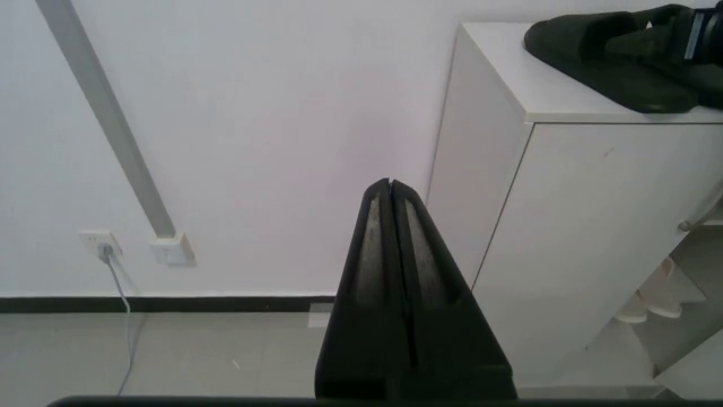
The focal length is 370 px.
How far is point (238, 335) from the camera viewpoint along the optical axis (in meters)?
1.119

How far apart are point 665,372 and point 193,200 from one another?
1.183 m

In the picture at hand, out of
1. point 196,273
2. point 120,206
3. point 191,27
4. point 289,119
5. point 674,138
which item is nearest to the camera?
point 674,138

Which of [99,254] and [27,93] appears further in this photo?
[99,254]

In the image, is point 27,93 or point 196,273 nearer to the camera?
point 27,93

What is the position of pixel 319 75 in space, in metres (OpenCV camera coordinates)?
(-0.074, -0.242, 0.674)

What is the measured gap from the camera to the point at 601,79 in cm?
40.8

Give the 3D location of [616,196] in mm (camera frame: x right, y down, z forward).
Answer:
(316, -15, 451)

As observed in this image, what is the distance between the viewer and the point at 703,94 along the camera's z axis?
1.285 feet

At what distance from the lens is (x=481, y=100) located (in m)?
0.512

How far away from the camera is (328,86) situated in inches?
27.08

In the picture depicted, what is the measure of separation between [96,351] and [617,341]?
146.1 centimetres

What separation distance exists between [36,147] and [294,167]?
0.533m

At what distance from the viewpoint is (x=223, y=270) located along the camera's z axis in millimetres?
1046

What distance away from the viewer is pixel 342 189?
851 millimetres

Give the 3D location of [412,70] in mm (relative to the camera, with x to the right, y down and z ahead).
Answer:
(96, -249, 669)

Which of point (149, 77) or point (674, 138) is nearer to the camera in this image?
point (674, 138)

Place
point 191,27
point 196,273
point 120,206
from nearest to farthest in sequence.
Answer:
point 191,27 → point 120,206 → point 196,273

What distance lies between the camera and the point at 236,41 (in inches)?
24.84

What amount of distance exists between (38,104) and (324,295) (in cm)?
80.9

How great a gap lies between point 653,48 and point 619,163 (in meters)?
0.150

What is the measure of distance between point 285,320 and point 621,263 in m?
0.910

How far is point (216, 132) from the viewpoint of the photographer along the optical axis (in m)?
0.745
